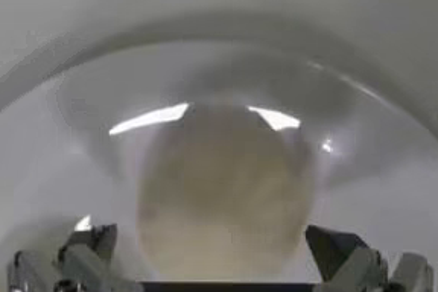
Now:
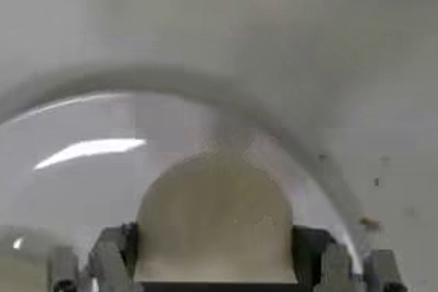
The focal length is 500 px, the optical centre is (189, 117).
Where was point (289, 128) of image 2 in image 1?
[406, 89]
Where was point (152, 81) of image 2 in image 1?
[227, 29]
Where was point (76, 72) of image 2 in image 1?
[129, 20]
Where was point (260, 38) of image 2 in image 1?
out of view
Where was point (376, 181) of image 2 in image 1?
out of view
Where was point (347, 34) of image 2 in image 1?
out of view
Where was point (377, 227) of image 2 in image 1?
out of view
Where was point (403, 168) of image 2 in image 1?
out of view
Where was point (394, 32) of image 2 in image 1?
out of view
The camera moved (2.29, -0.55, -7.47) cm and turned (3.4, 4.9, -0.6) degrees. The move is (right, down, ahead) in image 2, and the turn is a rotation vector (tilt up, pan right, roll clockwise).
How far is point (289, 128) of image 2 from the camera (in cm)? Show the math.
Match in image 1: (406, 89)
Lens distortion: small
Corrected for the turn = (406, 89) rotated by (-3.4, -4.9, 0.6) degrees = (357, 121)
Shift in x = 357 - 289 = 68 px
Pixels from centre = 357 - 189 = 168 px
Depth = (focal length * move right - pixels from centre * move ahead) / shift = (500 * 2.29 - 168 * (-7.47)) / 68 = (1145 - (-1254.96)) / 68 = 2399.96 / 68 = 35.3 cm
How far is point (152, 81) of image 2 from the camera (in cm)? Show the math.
Match in image 1: (227, 29)
Lens distortion: small
Corrected for the turn = (227, 29) rotated by (-3.4, -4.9, 0.6) degrees = (185, 60)
Shift in x = 185 - 152 = 33 px
Pixels from centre = 185 - 189 = -4 px
Depth = (focal length * move right - pixels from centre * move ahead) / shift = (500 * 2.29 - (-4) * (-7.47)) / 33 = (1145 - 29.88) / 33 = 1115.12 / 33 = 33.8 cm
